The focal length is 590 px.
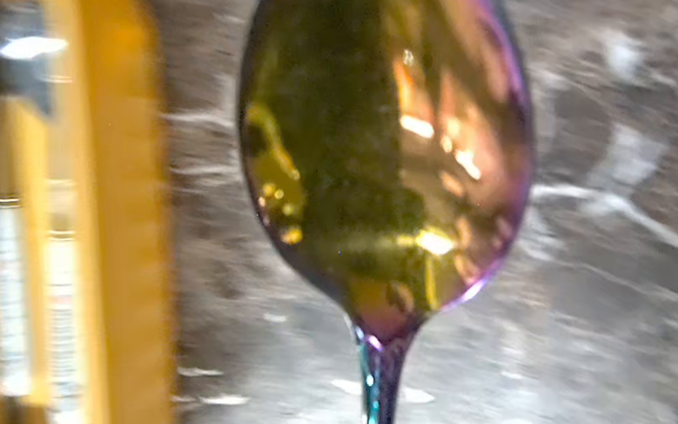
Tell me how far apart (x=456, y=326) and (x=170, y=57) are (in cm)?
15.8

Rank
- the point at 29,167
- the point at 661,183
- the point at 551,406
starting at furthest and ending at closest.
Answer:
1. the point at 29,167
2. the point at 551,406
3. the point at 661,183

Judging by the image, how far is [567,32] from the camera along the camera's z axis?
20.2cm

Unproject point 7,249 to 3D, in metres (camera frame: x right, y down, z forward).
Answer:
(-0.150, 0.015, 0.278)

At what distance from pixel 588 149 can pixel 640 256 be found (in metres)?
0.040

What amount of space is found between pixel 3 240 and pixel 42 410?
0.263ft

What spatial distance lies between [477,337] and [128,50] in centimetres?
16.9

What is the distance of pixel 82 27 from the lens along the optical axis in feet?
0.628

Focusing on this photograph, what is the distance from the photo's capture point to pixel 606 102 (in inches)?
7.94

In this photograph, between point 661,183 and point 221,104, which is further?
point 221,104

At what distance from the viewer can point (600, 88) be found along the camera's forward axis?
20.1cm

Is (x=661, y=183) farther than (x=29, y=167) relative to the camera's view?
No

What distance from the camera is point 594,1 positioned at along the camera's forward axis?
19.7 centimetres

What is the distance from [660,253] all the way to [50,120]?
25.3cm

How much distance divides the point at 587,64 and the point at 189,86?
0.160 metres

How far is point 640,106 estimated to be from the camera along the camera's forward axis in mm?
199

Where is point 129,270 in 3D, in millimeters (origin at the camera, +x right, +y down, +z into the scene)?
(-78, 19, 226)

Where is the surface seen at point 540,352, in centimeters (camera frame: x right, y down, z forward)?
(7.7, 4.9, 22.3)

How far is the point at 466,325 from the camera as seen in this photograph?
231mm

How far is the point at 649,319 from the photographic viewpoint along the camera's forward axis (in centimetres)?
20.9

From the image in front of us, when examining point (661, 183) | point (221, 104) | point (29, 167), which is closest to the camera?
point (661, 183)

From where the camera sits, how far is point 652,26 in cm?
19.3
